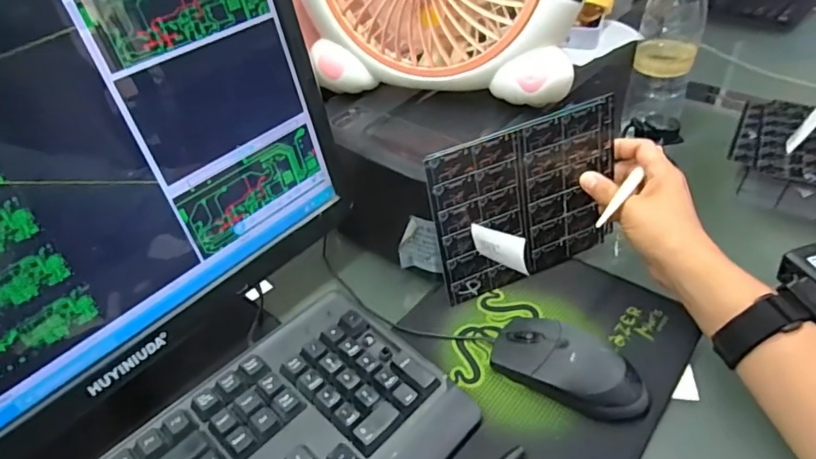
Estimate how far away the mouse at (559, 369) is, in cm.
39.5
